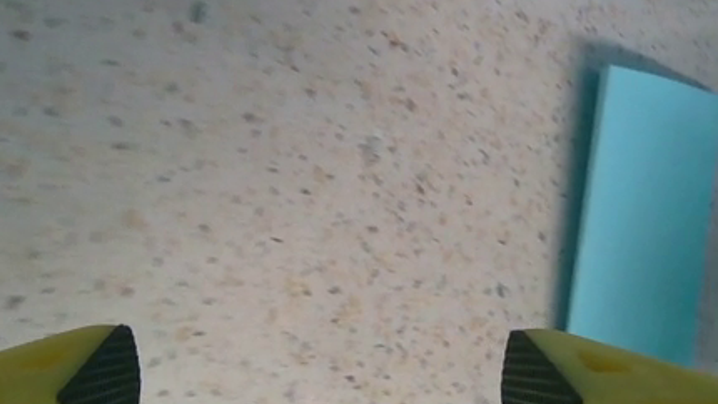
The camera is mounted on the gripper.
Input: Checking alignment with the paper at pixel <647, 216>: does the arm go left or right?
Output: right
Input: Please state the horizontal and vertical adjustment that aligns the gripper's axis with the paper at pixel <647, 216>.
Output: right 129 mm / down 77 mm
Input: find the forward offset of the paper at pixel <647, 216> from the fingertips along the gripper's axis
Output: approx. 145 mm
